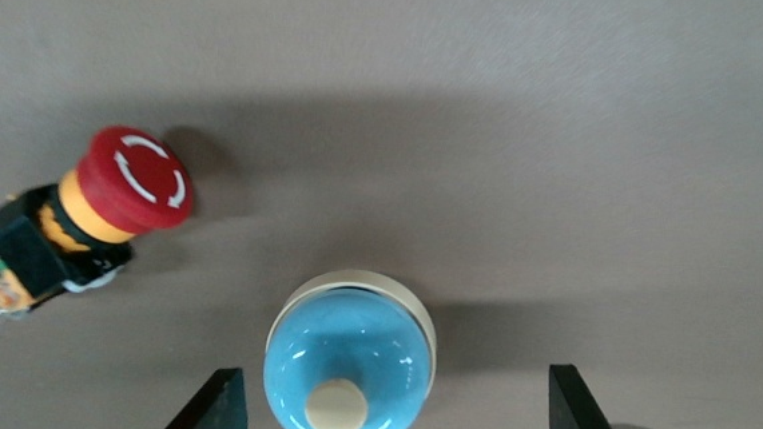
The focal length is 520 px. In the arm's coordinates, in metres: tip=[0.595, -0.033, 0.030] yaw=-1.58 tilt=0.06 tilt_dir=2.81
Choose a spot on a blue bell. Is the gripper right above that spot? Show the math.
Blue bell: at (349, 365)
Going straight down, the gripper lands at: (397, 367)
Gap right in the picture ~ -0.016 m
Gap up in the picture ~ 0.002 m
Picture right, in the arm's axes = (cos(yaw), sin(yaw)) = (cos(-1.58), sin(-1.58)) = (-0.009, -1.000)
Picture up, in the arm's axes = (-sin(yaw), cos(yaw)) = (1.000, -0.009)
Move = gap right * picture right + gap up * picture up = -0.016 * (-0.009, -1.000) + 0.002 * (1.000, -0.009) = (0.002, 0.016) m
Goal = tip + move = (0.595, -0.033) + (0.002, 0.016) = (0.597, -0.017) m
Distance to move = sqrt(0.002**2 + 0.016**2) = 0.016 m
Lined up (within 0.02 m)? 0.016 < 0.02, so yes
